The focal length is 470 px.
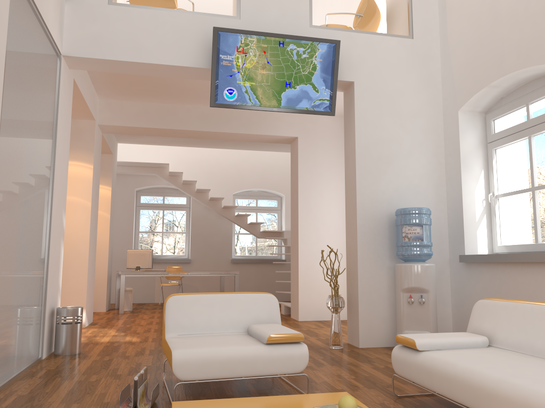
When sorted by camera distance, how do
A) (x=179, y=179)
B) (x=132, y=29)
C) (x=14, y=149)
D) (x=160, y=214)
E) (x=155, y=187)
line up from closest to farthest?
(x=14, y=149) < (x=132, y=29) < (x=179, y=179) < (x=155, y=187) < (x=160, y=214)

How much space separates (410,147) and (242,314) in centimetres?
299

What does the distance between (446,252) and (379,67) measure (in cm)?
229

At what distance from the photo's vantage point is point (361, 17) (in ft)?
18.3

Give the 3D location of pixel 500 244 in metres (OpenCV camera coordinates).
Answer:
(2.47, 0.44, 5.12)

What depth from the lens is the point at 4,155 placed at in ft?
10.8

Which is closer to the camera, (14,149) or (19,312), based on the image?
(14,149)

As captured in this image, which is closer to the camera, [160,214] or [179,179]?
[179,179]

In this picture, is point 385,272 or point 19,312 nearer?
point 19,312

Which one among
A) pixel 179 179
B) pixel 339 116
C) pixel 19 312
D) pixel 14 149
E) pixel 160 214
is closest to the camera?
pixel 14 149

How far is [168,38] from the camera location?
5.04 meters

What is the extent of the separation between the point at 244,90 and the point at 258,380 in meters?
2.94

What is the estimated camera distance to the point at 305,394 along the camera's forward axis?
106 inches

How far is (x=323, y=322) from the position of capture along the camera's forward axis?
7313 millimetres

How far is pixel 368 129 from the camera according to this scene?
17.8 ft

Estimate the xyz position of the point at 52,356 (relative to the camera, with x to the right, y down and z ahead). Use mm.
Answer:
(-2129, 1475, 4566)

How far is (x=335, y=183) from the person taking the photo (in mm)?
7863

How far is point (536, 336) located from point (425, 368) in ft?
2.21

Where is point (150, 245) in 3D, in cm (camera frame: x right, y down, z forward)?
(-334, 115, 1296)

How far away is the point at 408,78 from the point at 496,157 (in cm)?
135

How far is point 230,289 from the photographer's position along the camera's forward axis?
36.7 feet

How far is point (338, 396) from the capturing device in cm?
267

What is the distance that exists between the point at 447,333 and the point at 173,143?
25.4ft
